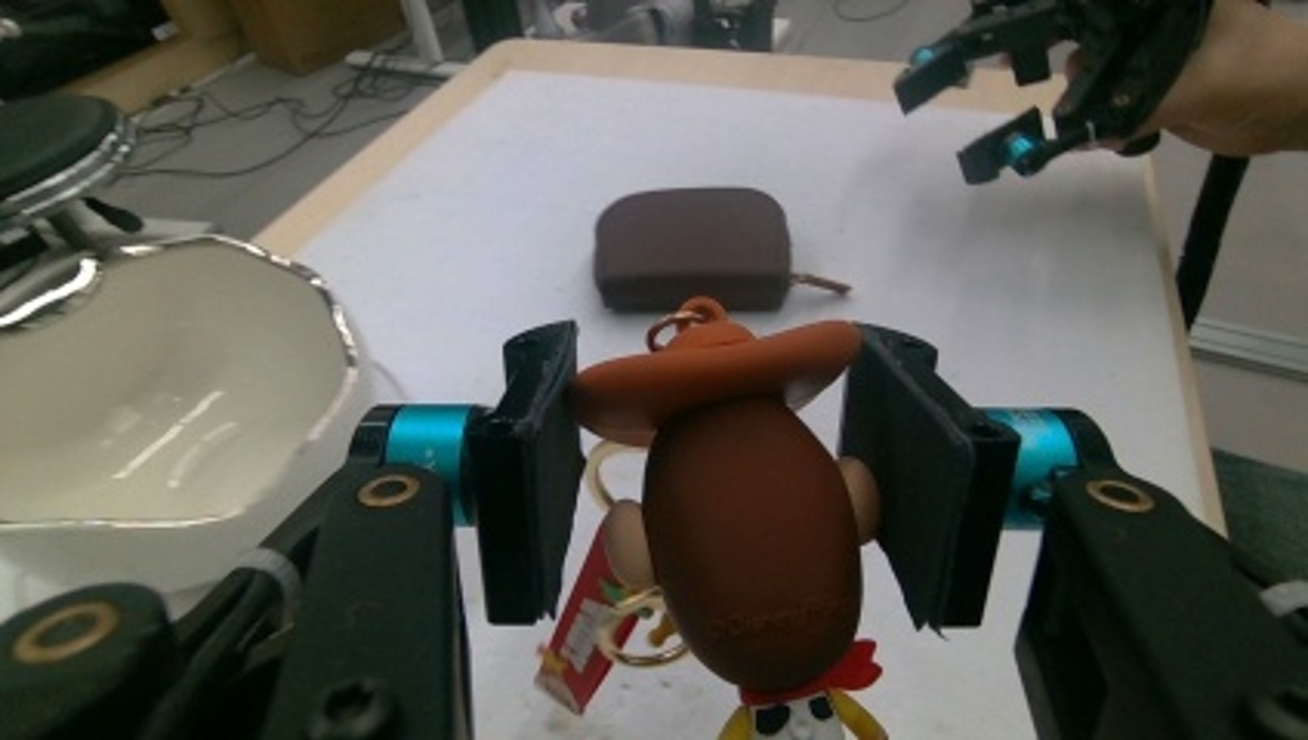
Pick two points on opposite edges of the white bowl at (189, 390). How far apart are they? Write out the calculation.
Physical size ≈ 13.1 cm
Edges: (188, 242), (188, 587)
Apparent size = 587 − 242 = 345 px
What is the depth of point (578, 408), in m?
0.094
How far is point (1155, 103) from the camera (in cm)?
31.5
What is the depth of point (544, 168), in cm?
48.3
